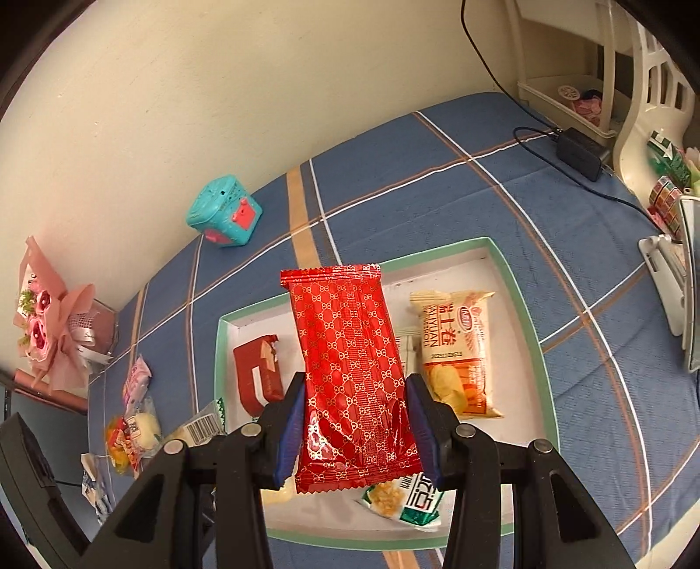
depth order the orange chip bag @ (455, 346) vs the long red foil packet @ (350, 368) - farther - the orange chip bag
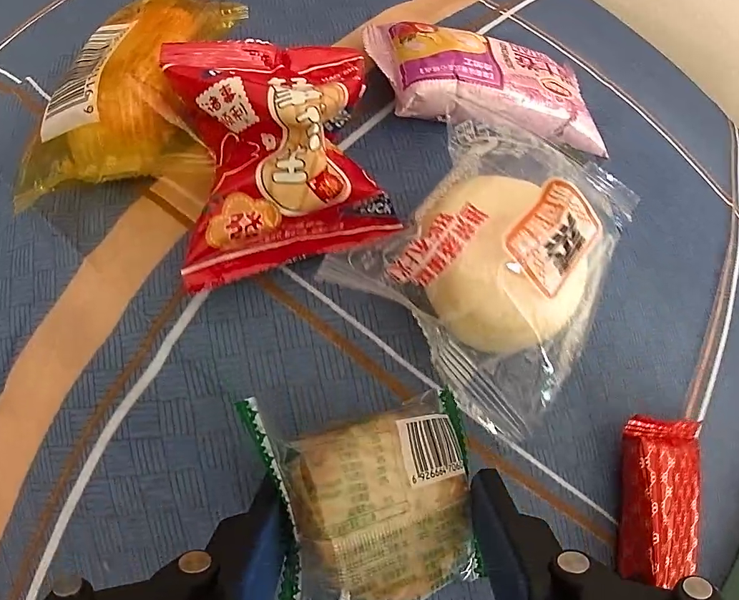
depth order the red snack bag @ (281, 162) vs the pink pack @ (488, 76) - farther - the pink pack
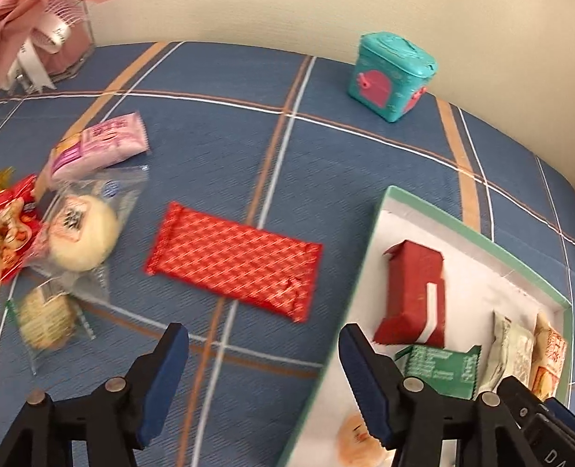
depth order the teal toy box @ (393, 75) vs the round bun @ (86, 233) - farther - the teal toy box
